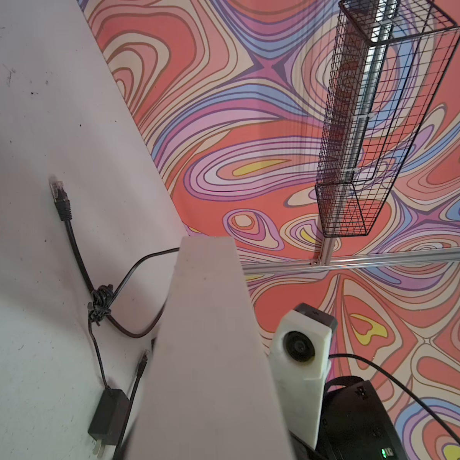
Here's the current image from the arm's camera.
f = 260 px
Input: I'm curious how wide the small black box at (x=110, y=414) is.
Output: 4.2 centimeters
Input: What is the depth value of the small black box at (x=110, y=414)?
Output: 32.8 centimeters
